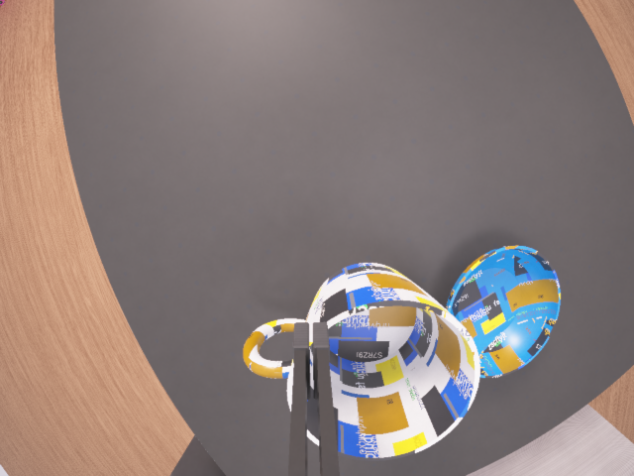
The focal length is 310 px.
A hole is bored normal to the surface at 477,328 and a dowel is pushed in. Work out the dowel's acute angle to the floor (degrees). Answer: approx. 90°
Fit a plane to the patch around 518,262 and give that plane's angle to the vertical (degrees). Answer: approx. 41°
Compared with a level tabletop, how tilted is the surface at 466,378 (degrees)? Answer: approx. 90°
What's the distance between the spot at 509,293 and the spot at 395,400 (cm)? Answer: approx. 13.7 cm
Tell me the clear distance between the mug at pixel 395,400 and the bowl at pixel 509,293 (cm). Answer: approx. 0.8 cm
